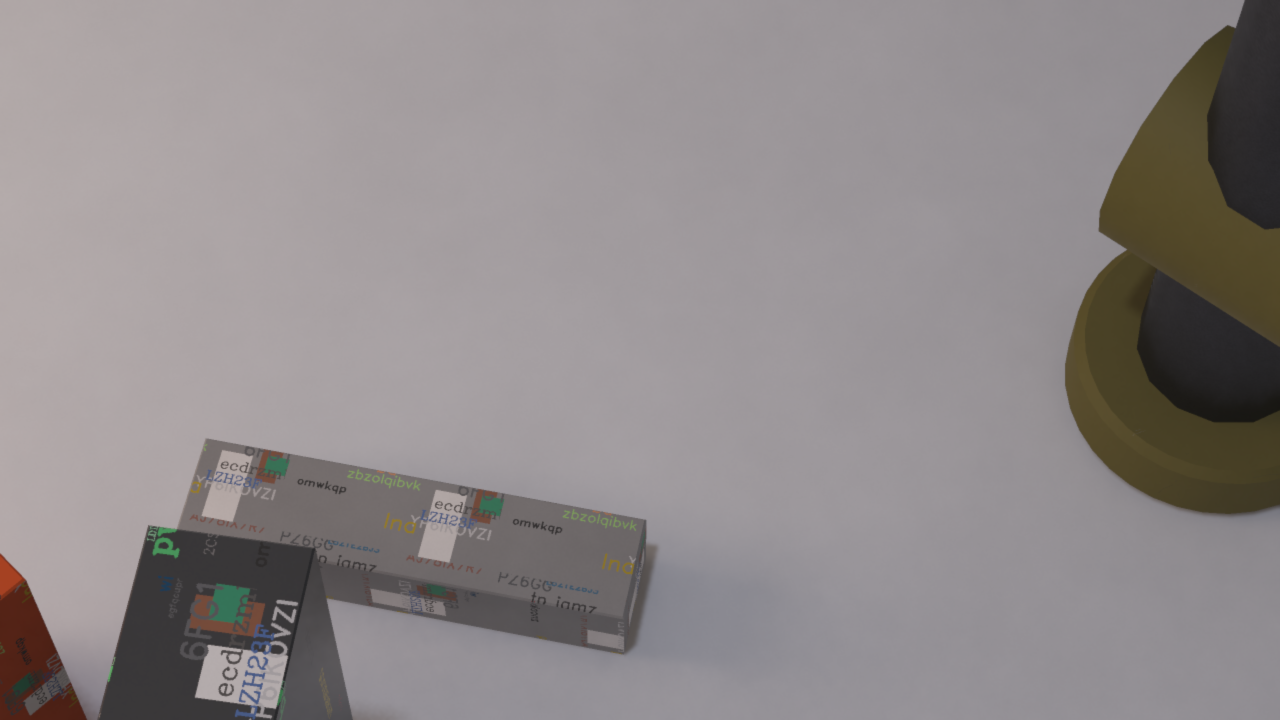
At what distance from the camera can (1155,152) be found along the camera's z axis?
40.05 inches

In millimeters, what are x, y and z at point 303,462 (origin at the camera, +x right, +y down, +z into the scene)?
(-137, 42, 1112)

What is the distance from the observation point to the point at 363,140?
4.050 ft

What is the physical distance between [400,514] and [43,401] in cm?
17.6

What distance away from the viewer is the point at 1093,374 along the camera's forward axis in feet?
3.728

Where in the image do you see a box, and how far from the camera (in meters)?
(431, 543), 1.094 meters

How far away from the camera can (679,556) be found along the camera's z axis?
113.2 cm

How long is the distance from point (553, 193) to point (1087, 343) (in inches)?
9.74

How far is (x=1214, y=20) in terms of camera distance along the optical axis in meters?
1.271

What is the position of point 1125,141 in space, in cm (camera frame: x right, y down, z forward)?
(21.9, -9.9, 123.7)

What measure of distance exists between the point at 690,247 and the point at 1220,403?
24.3cm

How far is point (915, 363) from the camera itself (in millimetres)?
1179

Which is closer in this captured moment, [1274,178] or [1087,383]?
[1274,178]

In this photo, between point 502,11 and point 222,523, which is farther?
point 502,11

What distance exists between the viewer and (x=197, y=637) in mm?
891

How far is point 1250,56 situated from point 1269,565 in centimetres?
26.9

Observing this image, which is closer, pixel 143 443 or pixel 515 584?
pixel 515 584

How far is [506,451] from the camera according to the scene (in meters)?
1.156
